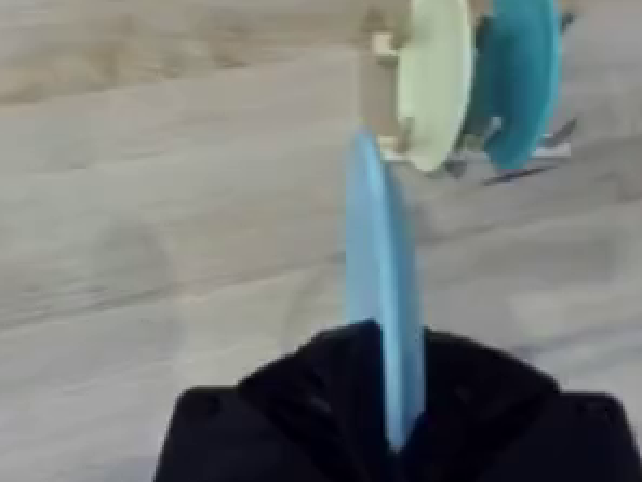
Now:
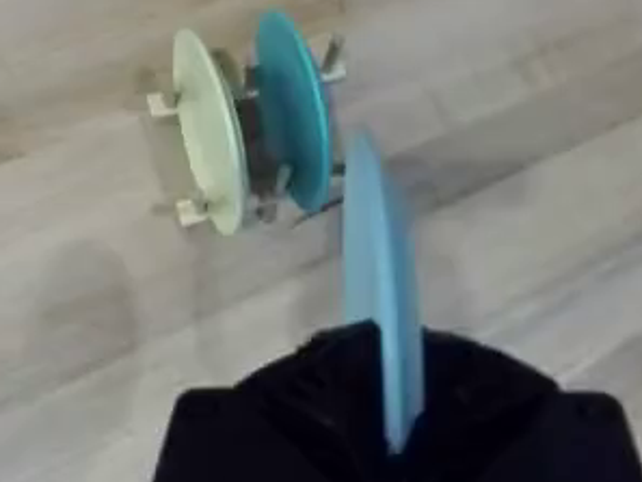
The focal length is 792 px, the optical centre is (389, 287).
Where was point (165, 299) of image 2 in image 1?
[344, 228]
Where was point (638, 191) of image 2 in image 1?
out of view
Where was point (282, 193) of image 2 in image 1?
[480, 150]
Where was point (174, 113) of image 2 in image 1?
[395, 55]
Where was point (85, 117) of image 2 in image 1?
[311, 43]
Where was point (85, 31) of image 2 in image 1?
out of view
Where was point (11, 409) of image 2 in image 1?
[183, 296]
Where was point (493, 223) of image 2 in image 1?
out of view
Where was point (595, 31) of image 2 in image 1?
out of view
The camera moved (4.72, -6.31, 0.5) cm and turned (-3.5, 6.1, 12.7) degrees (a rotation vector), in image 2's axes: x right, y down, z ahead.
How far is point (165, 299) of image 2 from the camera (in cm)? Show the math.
Same point in image 1: (344, 228)
Lens distortion: small
Without the rotation = (344, 228) rotated by (3.5, -6.1, -12.7) degrees = (241, 199)
Shift in y = 199 - 299 = -100 px
Pixels from centre = 199 - 287 = -88 px
Depth = (focal length * move down - pixels from centre * move ahead) / shift = (792 * (-6.31) - (-88) * 0.5) / (-100) = (-4997.52 - (-44)) / (-100) = -4953.52 / (-100) = 49.5 cm
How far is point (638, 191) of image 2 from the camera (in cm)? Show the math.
Same point in image 1: out of view, so can't triangulate
Depth ≈ 57.1 cm
